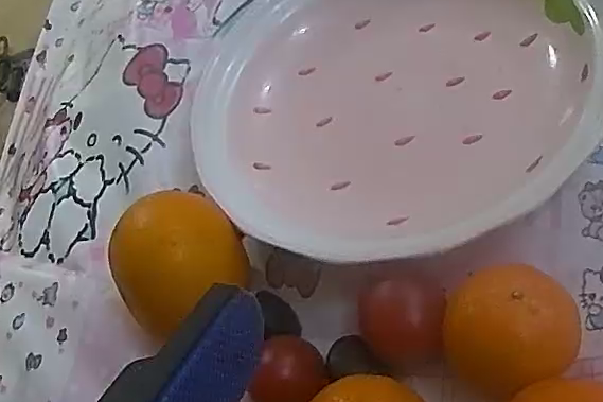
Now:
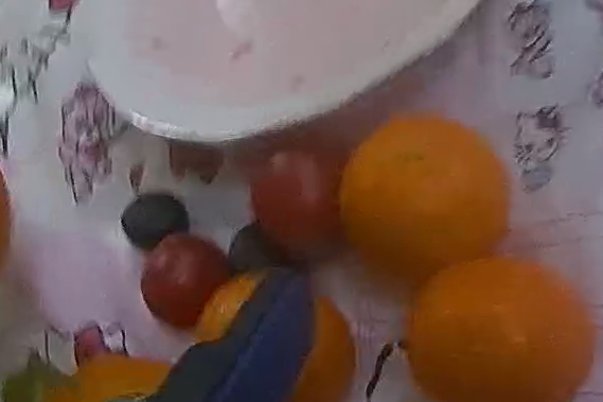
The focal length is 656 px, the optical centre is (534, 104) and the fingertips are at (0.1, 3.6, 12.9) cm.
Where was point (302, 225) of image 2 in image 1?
[404, 342]
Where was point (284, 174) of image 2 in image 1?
[391, 299]
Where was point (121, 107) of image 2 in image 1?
[232, 217]
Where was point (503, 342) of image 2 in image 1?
out of view
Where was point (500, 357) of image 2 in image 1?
out of view
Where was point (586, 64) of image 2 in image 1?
out of view
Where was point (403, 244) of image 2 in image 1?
[502, 363]
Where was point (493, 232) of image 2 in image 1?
[568, 360]
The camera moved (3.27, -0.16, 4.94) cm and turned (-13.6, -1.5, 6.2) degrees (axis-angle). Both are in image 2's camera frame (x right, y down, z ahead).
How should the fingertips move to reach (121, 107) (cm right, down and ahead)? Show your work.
Match in image 1: (232, 217)
Lens distortion: too large to triangulate
Depth ~ 18.5 cm
Right of the camera ~ -13.6 cm
Down from the camera ~ 0.1 cm
Offset = (right, down, depth) - fingertips = (-13.6, 0.1, 18.5) - (0.1, 3.6, 12.9) = (-13.7, -3.5, 5.6) cm
Would closing now pinch that exact spot? no
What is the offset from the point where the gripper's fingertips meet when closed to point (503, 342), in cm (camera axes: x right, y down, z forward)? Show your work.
Match in image 1: out of view, so can't triangulate
Depth ~ 13.0 cm
Right of the camera ~ -0.6 cm
Down from the camera ~ 4.9 cm
Offset = (right, down, depth) - fingertips = (-0.6, 4.9, 13.0) - (0.1, 3.6, 12.9) = (-0.7, 1.3, 0.1) cm
Would closing now pinch that exact spot? maybe
